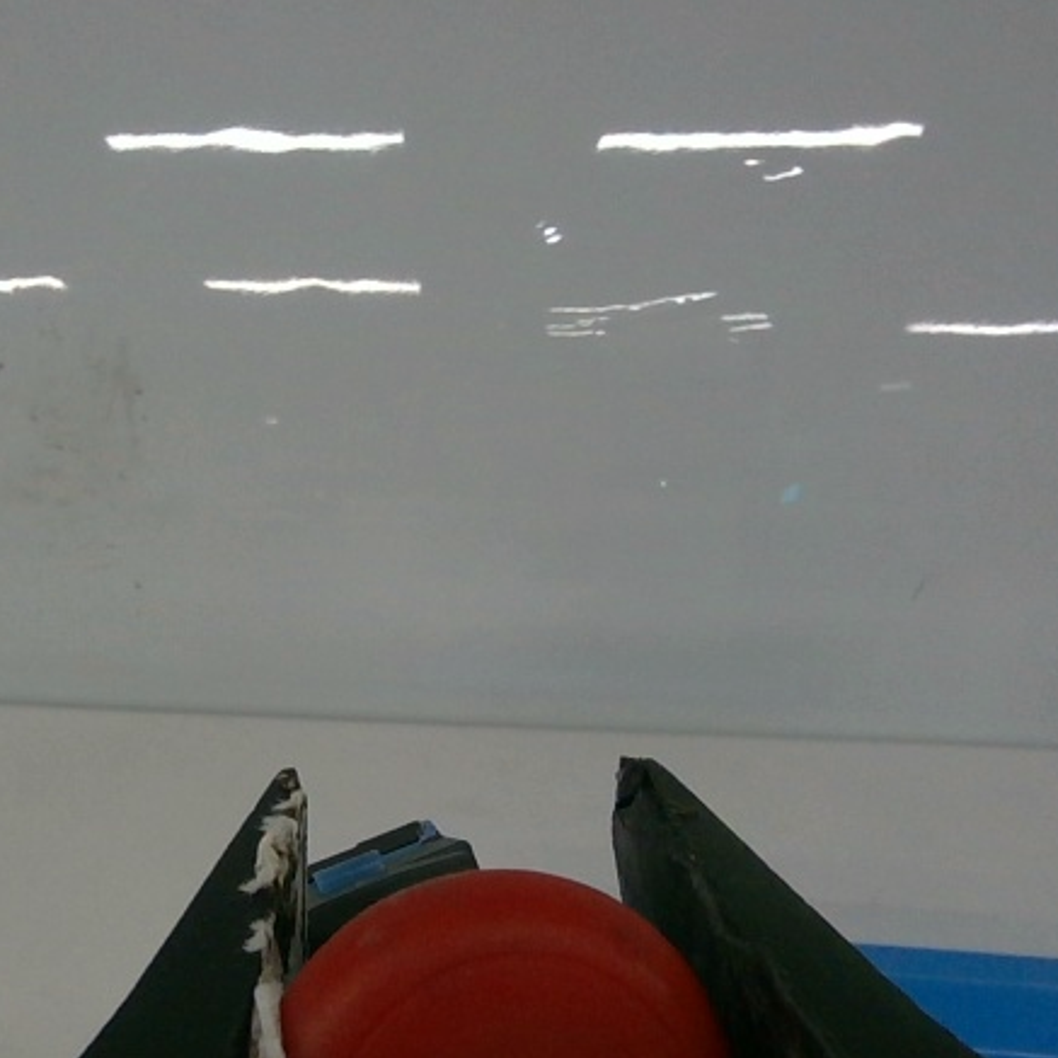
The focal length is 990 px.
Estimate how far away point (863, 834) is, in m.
0.470
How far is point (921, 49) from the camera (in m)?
0.443
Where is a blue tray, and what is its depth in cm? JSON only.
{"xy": [1049, 1020], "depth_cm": 36.4}
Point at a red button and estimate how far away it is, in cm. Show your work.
Position in the image: (490, 1005)
Opposite edges: (284, 1005), (708, 1005)
Span in pixels = 708 - 284 = 424 px
True span ≈ 3.1 cm
Distance from the camera = focal length * true span / span in pixels = 990 * 3.1 / 424 = 7.2 cm
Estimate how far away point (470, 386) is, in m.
0.504
